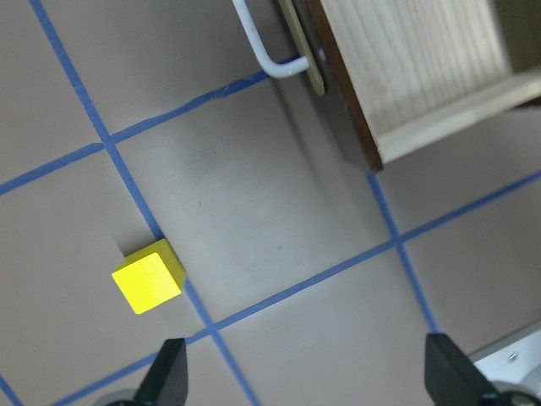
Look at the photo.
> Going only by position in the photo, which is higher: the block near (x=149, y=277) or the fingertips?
The block near (x=149, y=277).
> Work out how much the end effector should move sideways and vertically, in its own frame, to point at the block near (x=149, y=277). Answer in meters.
Left 0.136 meters; down 0.039 meters.
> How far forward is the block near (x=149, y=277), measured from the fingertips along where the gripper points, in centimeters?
22.0 centimeters.
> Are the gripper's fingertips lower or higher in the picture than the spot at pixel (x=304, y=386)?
Higher.
